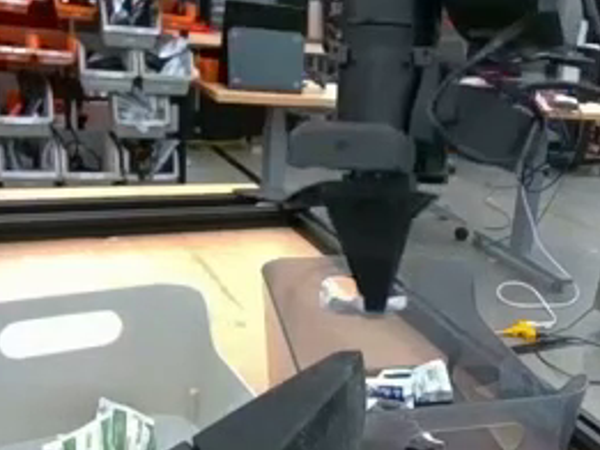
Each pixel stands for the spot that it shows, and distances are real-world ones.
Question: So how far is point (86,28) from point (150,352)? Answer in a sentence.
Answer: A straight line from point (86,28) to point (150,352) would be 213.0 cm long.

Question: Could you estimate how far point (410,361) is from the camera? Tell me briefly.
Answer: From the lens, point (410,361) is about 50.6 cm away.

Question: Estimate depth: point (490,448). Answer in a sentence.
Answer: Seen from the camera, point (490,448) lies at a depth of 34.0 cm.

